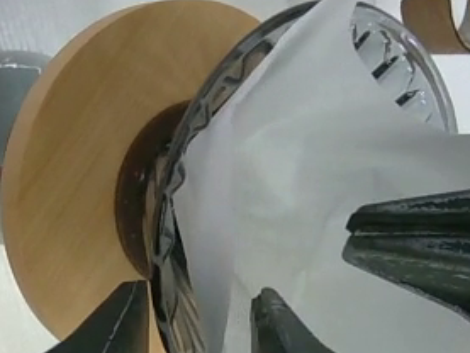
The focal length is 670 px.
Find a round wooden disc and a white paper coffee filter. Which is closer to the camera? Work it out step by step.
Round wooden disc: pixel (139, 65), depth ≈ 18.3 cm
White paper coffee filter: pixel (309, 143), depth ≈ 15.0 cm
Comparison: 15.0 < 18.3
Closer to the camera: white paper coffee filter
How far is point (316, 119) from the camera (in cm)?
14.9
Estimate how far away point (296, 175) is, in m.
0.15
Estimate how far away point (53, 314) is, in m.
0.19
